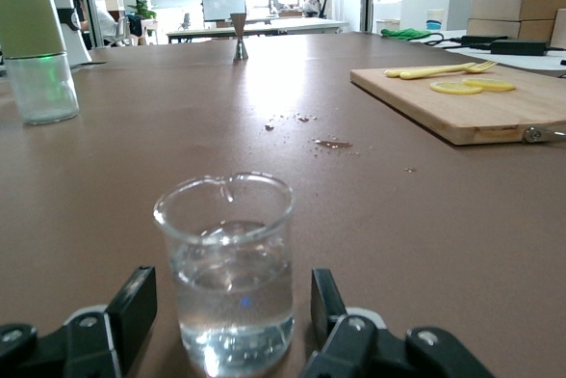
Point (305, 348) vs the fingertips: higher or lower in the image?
lower

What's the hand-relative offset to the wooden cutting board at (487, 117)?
22.3 cm to the right, 6.7 cm up, 18.6 cm forward

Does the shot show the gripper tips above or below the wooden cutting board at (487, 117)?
below

